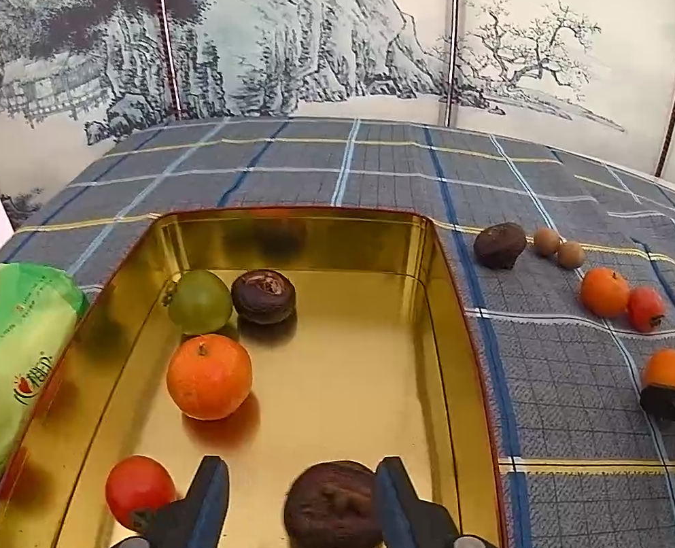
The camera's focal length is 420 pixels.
> How far does the camera sit from the painted screen at column 306, row 0? Answer in centimetres. Digits only. If something is missing from the image, reply "not visible".
60.6
> Which one is less deep in the scene, the mandarin at column 208, row 376 or the point at column 476, row 276? If something is missing from the image, reply "not visible".
mandarin at column 208, row 376
> Please report the distance between the lens and the red toffee tin at column 455, row 334. Answer in centimetres. Digits only. If something is missing from the image, reply "not visible".
18.8
> What distance is the point at column 73, row 340 from the camera at? Answer in centimetres. Digits only.
16.2
> Point to a red persimmon. If something is missing from the image, reply "not visible".
column 139, row 489
